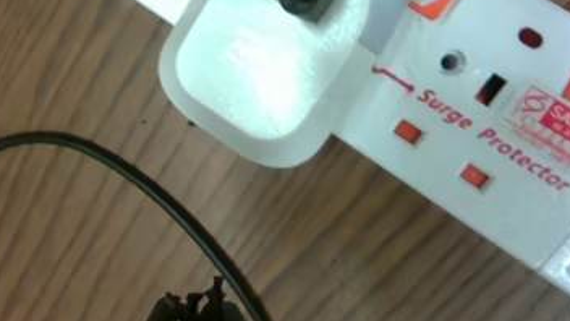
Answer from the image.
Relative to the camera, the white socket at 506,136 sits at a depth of 15.7 centimetres.
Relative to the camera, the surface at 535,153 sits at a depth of 15.7 centimetres.
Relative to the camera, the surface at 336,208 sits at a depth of 19.2 centimetres.
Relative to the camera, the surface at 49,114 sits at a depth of 19.8 centimetres.
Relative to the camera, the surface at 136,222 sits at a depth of 20.1 centimetres.
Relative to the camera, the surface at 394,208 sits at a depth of 19.0 centimetres.
